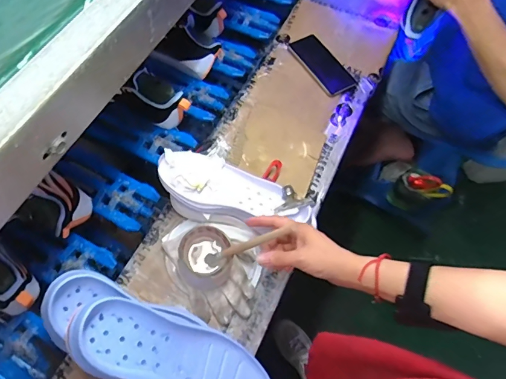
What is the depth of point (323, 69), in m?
0.836
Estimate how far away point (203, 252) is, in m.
0.570
